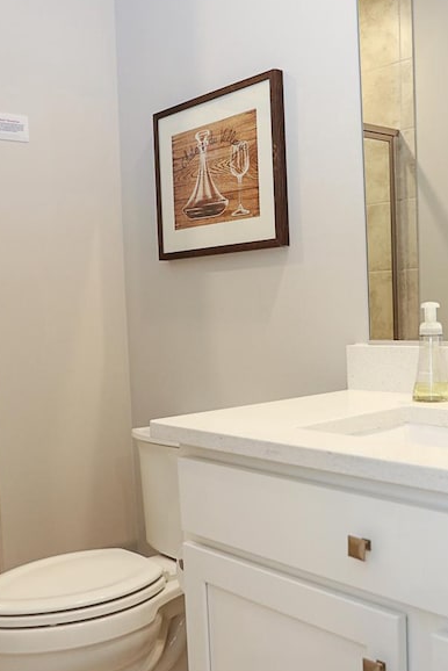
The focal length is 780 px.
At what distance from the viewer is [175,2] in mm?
2215

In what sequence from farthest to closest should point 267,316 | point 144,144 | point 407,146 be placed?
point 144,144 > point 267,316 > point 407,146

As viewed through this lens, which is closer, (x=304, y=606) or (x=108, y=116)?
(x=304, y=606)

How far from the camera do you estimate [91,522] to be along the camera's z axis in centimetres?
242

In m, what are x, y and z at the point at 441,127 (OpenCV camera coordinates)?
(0.43, -0.41, 1.52)

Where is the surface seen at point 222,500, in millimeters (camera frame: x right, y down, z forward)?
(-2, 259, 1226)

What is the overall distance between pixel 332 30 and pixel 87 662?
4.73 feet

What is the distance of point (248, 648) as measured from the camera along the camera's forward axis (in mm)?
1200

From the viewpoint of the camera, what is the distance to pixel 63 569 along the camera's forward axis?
1.79 m

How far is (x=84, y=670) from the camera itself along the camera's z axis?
160 centimetres

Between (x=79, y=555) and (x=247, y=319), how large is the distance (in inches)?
27.9

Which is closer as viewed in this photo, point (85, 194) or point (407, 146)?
point (407, 146)

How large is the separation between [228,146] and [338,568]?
1.27m

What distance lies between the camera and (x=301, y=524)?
109 centimetres

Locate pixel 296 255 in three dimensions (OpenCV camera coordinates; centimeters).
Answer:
(17, -19, 187)

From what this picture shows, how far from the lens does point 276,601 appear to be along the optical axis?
1140mm

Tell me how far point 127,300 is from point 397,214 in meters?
1.12

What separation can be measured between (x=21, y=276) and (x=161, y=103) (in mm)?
649

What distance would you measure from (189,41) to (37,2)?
0.50 metres

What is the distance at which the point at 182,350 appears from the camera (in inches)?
89.8

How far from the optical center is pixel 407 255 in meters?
1.59

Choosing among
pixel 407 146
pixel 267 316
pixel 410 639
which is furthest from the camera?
pixel 267 316

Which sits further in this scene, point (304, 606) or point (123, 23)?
point (123, 23)
